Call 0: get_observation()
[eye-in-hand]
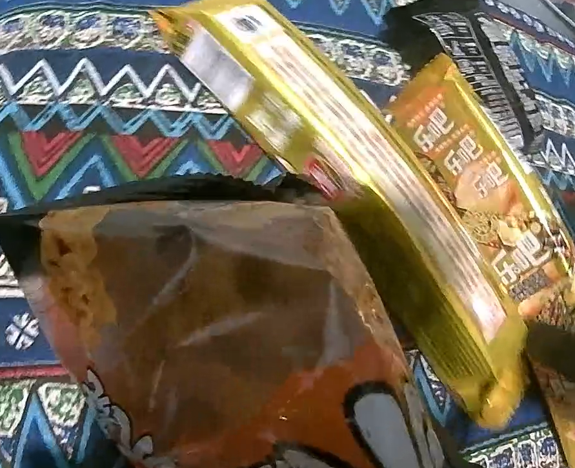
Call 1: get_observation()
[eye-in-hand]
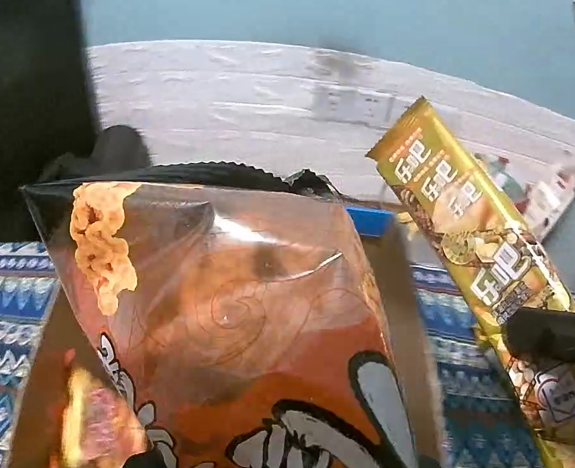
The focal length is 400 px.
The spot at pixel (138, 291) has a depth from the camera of 0.07m.
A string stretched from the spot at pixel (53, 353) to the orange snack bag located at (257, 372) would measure 0.20m.
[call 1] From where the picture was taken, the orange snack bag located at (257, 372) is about 0.07m away.
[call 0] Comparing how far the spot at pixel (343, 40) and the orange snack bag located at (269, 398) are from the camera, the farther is the spot at pixel (343, 40).
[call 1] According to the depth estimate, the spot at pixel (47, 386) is 0.19m from the camera.
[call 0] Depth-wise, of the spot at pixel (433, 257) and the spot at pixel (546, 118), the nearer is the spot at pixel (433, 257).
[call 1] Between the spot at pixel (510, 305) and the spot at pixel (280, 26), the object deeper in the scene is the spot at pixel (280, 26).
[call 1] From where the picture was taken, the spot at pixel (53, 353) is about 0.20m away.
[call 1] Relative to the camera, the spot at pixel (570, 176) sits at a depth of 0.82m.
